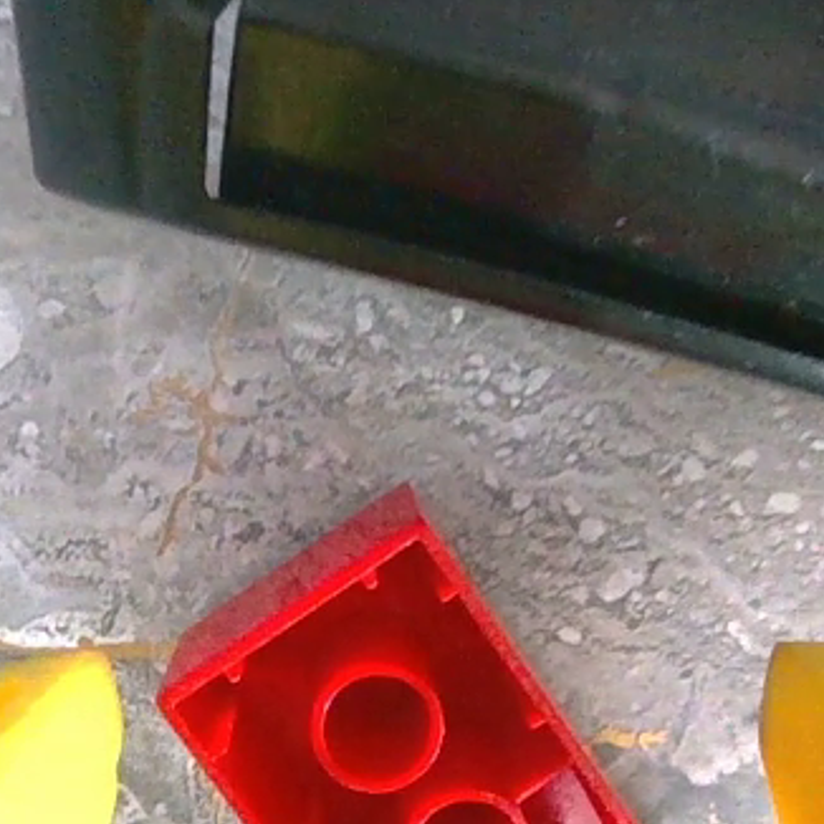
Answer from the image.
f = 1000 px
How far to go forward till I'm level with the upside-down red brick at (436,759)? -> 0.005 m
